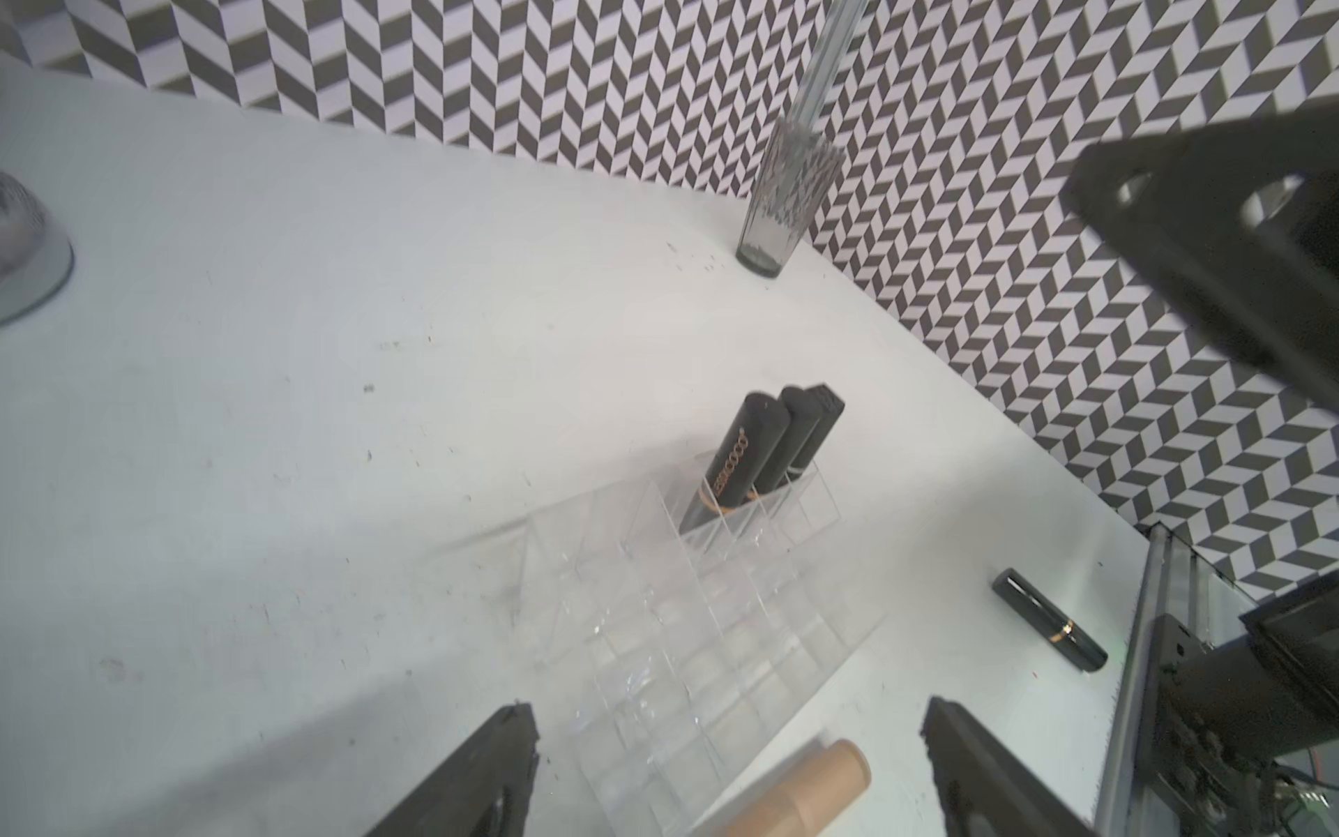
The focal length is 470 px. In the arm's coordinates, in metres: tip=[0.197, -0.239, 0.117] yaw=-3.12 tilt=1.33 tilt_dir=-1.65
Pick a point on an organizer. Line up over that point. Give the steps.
Organizer: pixel (685, 637)
Spot straight below the gripper: (586, 834)
Offset right in the image ~ 0.036 m
Offset up in the image ~ 0.075 m
Image right, in the arm's axes = (cos(yaw), sin(yaw)) = (cos(-3.12), sin(-3.12)) = (-1.000, -0.022)
Image up, in the arm's axes = (-sin(yaw), cos(yaw)) = (0.022, -1.000)
Move = offset right * image right + offset up * image up = 0.036 * (-1.000, -0.022) + 0.075 * (0.022, -1.000) = (-0.034, -0.076) m
New position = tip + move = (0.197, -0.239) + (-0.034, -0.076) = (0.163, -0.315) m
Length of the move = sqrt((-0.034)**2 + (-0.076)**2) = 0.083 m
Already lined up (within 0.02 m)? 0.083 >= 0.02, so no
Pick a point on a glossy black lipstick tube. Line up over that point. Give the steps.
Glossy black lipstick tube: pixel (1011, 585)
Spot straight below the gripper: (586, 834)
Offset right in the image ~ 0.278 m
Offset up in the image ~ 0.153 m
Image right, in the arm's axes = (cos(yaw), sin(yaw)) = (cos(-3.12), sin(-3.12)) = (-1.000, -0.022)
Image up, in the arm's axes = (-sin(yaw), cos(yaw)) = (0.022, -1.000)
Move = offset right * image right + offset up * image up = 0.278 * (-1.000, -0.022) + 0.153 * (0.022, -1.000) = (-0.275, -0.159) m
New position = tip + move = (0.197, -0.239) + (-0.275, -0.159) = (-0.078, -0.398) m
Length of the move = sqrt((-0.275)**2 + (-0.159)**2) = 0.318 m
Already lined up (within 0.02 m)? 0.318 >= 0.02, so no
